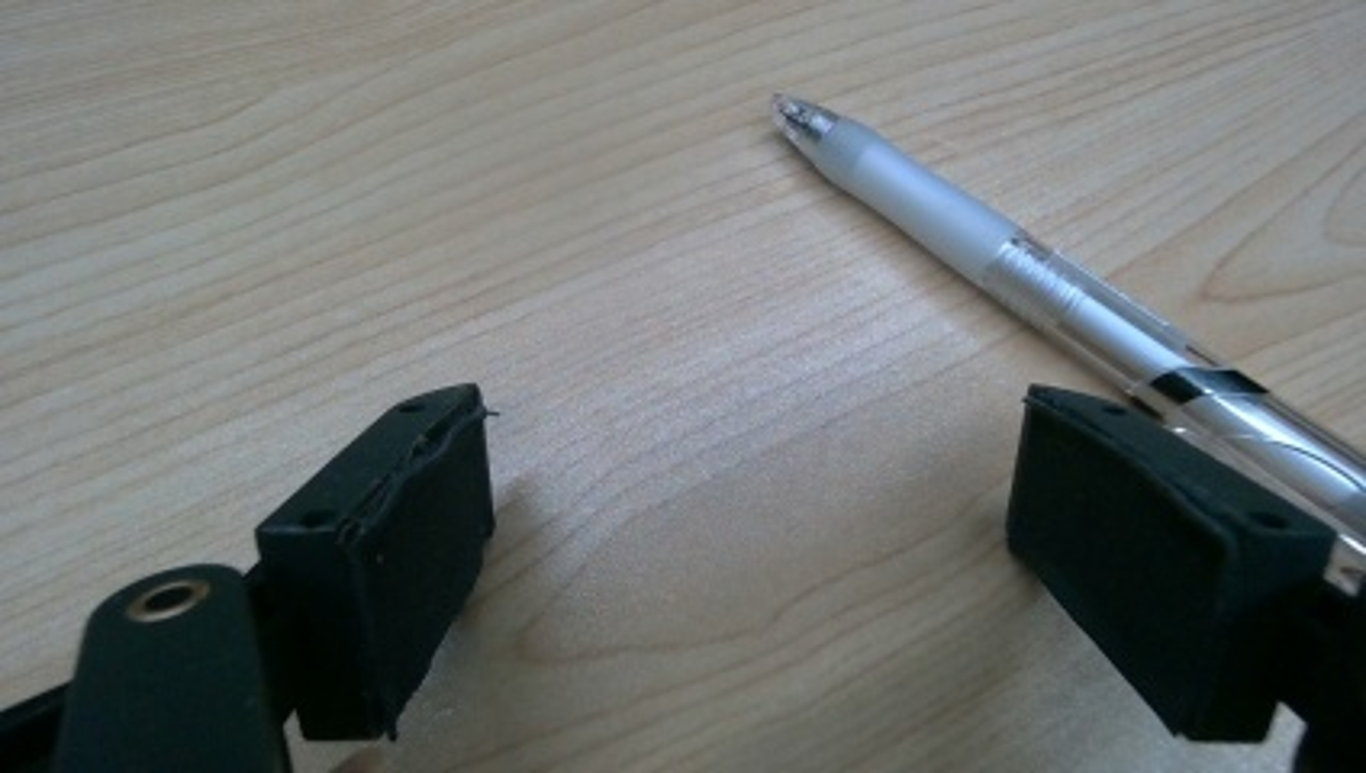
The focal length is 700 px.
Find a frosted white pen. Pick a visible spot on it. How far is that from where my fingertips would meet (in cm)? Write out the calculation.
Where the fingertips would meet: pixel (742, 433), depth ~ 11.4 cm
Frosted white pen: pixel (1212, 404), depth ~ 10.5 cm
Forward = object depth - fingertip depth = 10.5 - 11.4 = -0.9 cm
Right of the fingertips ~ 7.1 cm
Down from the fingertips ~ -0.5 cm
Straight-line distance = sqrt(forward**2 + right**2 + down**2) = sqrt((-0.9)**2 + 7.1**2 + (-0.5)**2) = 7.2 cm
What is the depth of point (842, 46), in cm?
15.7
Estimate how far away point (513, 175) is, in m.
0.14
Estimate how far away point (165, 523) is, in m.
0.10
